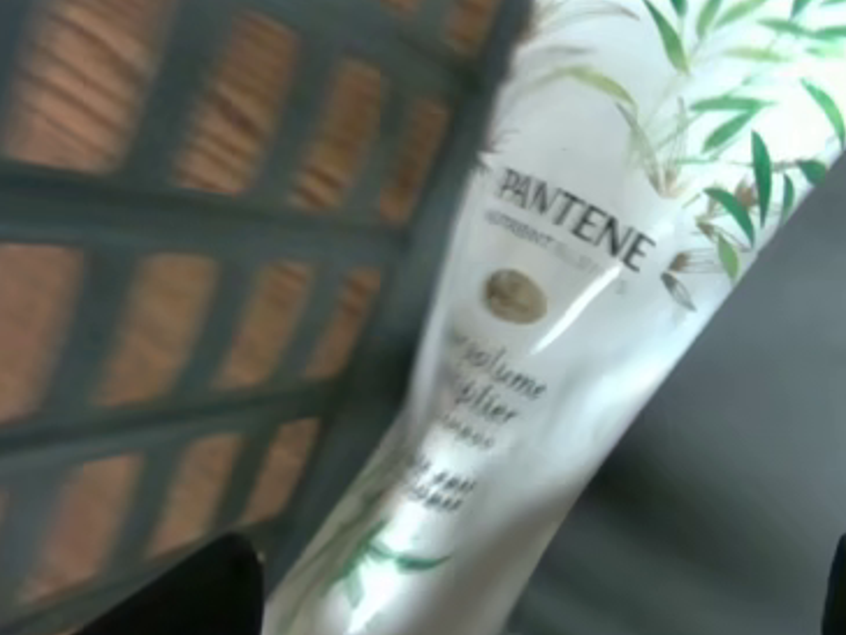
up/down in my cam frame to face the white packet
Up.
To grab the white packet, do I steer left or right?
Right.
Compute the distance along the gripper's forward axis from the finger tips to the white packet. (Unit: cm)
7.3 centimetres.
